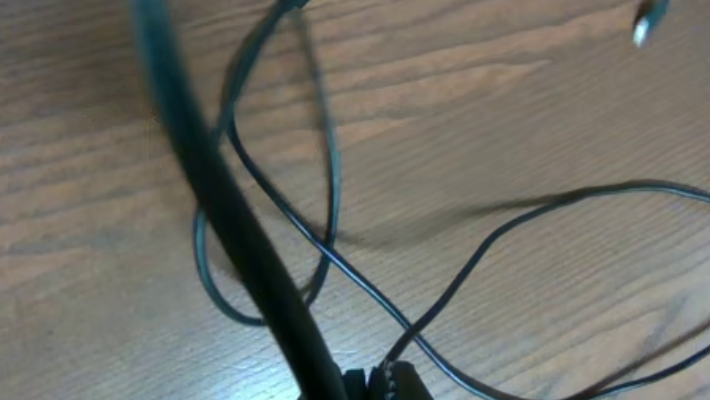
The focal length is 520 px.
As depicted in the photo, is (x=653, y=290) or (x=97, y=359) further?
(x=653, y=290)

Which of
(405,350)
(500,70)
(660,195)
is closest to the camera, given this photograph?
(405,350)

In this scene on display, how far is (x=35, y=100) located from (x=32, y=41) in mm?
29

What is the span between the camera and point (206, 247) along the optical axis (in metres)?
0.268

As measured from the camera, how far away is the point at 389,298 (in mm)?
289

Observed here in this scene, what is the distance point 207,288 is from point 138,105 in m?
0.101

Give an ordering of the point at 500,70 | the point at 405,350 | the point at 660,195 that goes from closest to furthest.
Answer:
1. the point at 405,350
2. the point at 500,70
3. the point at 660,195

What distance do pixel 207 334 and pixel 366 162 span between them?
125 millimetres

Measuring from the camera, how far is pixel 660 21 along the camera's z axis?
35.4 cm

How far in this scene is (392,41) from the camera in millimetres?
304

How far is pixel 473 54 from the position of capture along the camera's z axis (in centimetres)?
31.6

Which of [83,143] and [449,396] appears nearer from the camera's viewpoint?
[83,143]

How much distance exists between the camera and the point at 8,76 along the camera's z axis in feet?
0.829

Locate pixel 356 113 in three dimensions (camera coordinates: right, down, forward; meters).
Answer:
(0.001, -0.049, 0.294)

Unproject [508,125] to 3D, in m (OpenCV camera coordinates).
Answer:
(0.095, -0.046, 0.317)

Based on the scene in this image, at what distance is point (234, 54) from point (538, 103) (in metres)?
0.187

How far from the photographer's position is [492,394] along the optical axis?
0.981 ft

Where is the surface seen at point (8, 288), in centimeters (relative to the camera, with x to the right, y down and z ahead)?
(-16.4, 4.2, 24.4)

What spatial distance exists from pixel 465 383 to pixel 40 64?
0.282 meters

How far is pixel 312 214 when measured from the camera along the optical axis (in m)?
0.283

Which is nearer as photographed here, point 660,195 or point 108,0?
point 108,0

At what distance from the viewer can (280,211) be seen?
0.913ft

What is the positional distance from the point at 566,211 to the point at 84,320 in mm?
280
